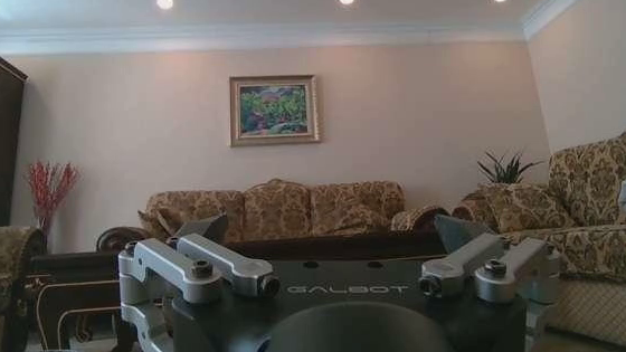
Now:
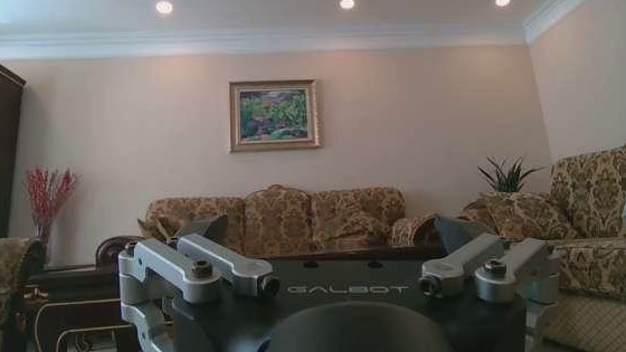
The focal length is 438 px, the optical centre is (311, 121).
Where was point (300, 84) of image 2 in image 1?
[299, 79]
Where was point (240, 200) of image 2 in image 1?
[240, 194]
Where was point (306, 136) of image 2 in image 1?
[306, 131]
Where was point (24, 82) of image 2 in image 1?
[25, 76]
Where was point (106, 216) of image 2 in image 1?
[107, 209]
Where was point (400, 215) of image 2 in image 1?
[399, 208]
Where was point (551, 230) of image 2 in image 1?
[549, 219]
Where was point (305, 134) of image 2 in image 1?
[305, 129]
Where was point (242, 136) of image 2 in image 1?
[242, 131]
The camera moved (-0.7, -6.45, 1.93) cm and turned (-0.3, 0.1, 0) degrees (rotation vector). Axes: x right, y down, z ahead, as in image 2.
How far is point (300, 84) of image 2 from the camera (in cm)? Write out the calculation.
In image 1: (299, 79)
Lens distortion: small
With the camera's turn undone = (299, 79) rotated by (0.3, -0.1, 0) degrees = (298, 77)
Disparity in y = 77 - 84 = -7 px, too small to triangulate
Estimated depth ≈ 379.8 cm
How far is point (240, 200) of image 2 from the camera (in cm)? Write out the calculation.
In image 1: (240, 194)
Lens distortion: small
With the camera's turn undone = (240, 194) rotated by (0.3, -0.1, 0) degrees = (239, 192)
Disparity in y = 192 - 200 = -8 px, too small to triangulate
Estimated depth ≈ 327.9 cm
